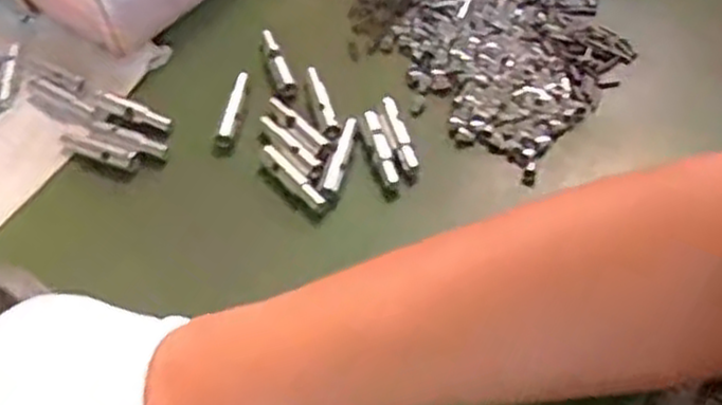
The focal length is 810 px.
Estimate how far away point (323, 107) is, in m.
0.473
